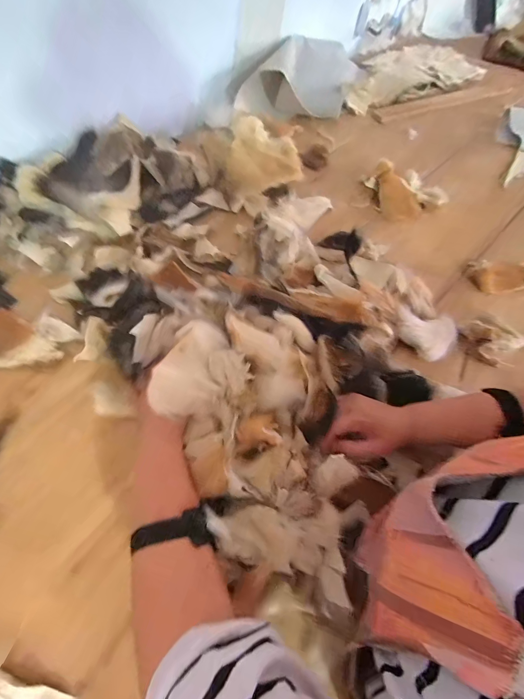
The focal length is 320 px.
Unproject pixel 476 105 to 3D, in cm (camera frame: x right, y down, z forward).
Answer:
(57.9, -66.0, 91.2)

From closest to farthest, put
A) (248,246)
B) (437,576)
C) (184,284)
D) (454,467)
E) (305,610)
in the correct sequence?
1. (437,576)
2. (454,467)
3. (305,610)
4. (184,284)
5. (248,246)

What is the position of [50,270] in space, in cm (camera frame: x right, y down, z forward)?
(-38.2, -14.2, 56.8)

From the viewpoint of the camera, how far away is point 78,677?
32.0cm

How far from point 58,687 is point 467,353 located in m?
0.680

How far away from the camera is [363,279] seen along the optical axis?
1.850ft

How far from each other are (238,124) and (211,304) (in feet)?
1.549

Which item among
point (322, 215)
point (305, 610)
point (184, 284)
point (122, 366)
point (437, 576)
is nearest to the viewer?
point (437, 576)

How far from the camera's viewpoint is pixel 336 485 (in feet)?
1.218

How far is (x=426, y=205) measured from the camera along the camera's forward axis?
2.316 ft

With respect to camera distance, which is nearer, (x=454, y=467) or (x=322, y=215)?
(x=454, y=467)

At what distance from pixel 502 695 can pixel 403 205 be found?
74.0 centimetres

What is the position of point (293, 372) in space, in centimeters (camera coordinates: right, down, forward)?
(3.8, 3.0, 40.0)

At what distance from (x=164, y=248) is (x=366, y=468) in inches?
19.03

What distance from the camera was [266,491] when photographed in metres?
0.343

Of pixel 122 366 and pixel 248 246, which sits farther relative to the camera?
pixel 248 246

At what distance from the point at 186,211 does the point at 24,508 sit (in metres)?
0.575

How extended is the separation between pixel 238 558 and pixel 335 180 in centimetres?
74.9

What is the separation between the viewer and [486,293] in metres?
0.610

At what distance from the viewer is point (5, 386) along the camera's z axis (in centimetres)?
46.1

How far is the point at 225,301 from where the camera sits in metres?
0.455

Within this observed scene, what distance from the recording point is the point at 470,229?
706 millimetres

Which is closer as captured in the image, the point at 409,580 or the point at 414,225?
the point at 409,580
